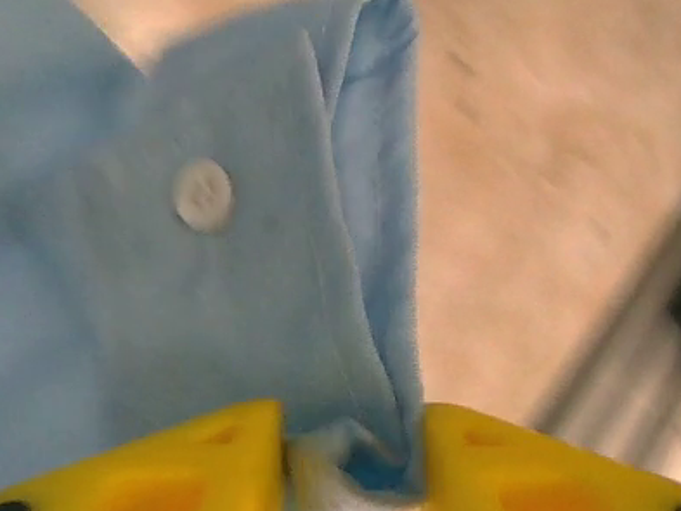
In this wrist-cam shot, is the blue cloth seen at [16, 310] on the left or the right side of the fingers? Use a full sentence.
=> With the gripper as reference, the blue cloth sits to the left.
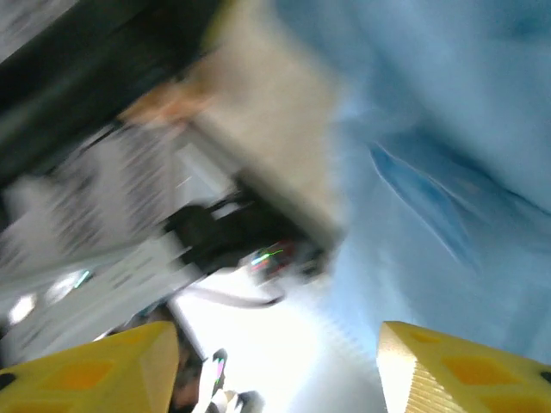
In this wrist-cam shot, is the blue cloth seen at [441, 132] on the left or the right side of the fingers? Use a full sentence.
=> With the gripper as reference, the blue cloth sits to the right.
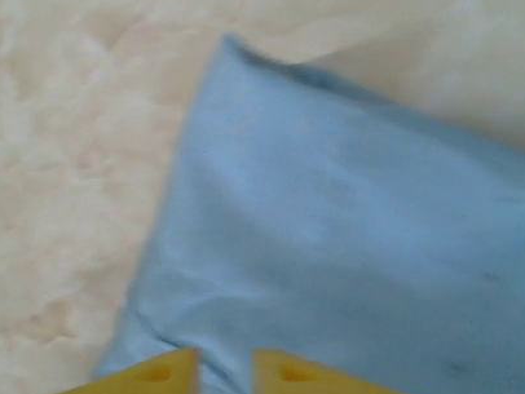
In this wrist-cam shot, is the blue cloth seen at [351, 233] on the left or the right side of the fingers? Use a full sentence.
=> With the gripper as reference, the blue cloth sits to the right.
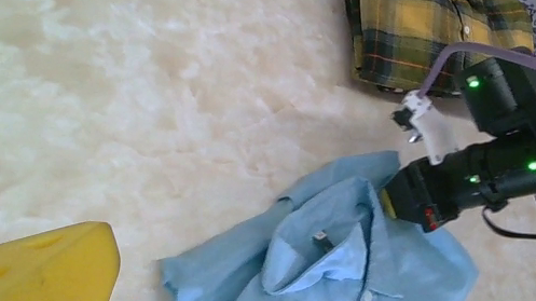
In this wrist-cam shot, is the light blue shirt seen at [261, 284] on the left or the right side of the fingers? Use a full sentence.
=> With the gripper as reference, the light blue shirt sits to the left.
